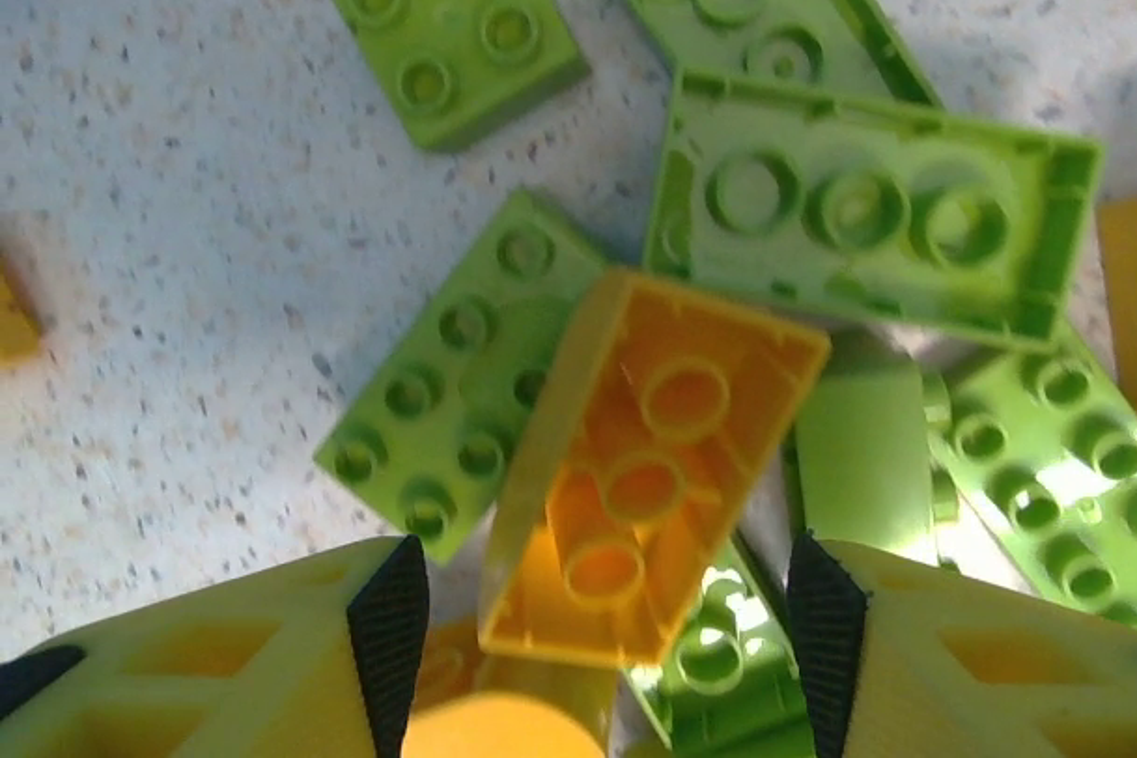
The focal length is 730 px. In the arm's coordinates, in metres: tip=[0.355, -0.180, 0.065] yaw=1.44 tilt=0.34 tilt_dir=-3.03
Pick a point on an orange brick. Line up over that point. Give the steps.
Orange brick: pixel (654, 460)
Where the gripper would land: (617, 519)
Offset right in the picture ≈ 0.006 m
Offset up in the picture ≈ 0.010 m
Picture right, in the arm's axes = (cos(yaw), sin(yaw)) = (cos(1.44), sin(1.44)) = (0.130, 0.991)
Picture up, in the arm's axes = (-sin(yaw), cos(yaw)) = (-0.991, 0.130)
Move = offset right * picture right + offset up * picture up = 0.006 * (0.130, 0.991) + 0.010 * (-0.991, 0.130) = (-0.009, 0.007) m
New position = tip + move = (0.355, -0.180) + (-0.009, 0.007) = (0.346, -0.173) m
Distance to move = sqrt((-0.009)^2 + 0.007^2) = 0.011 m
Already lined up (within 0.02 m)? 0.011 < 0.02, so yes
